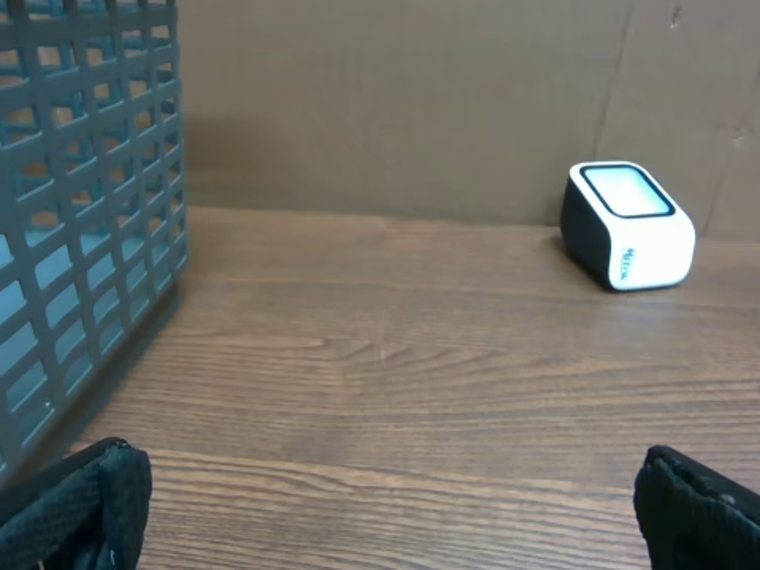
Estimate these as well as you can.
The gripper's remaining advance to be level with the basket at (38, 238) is 16cm.
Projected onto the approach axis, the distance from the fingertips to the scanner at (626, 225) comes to 37cm.
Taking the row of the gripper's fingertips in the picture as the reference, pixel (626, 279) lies above it.
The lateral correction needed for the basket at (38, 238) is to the left.
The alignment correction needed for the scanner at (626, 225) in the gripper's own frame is 21cm to the right and 8cm down.
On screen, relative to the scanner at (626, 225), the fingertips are lower.
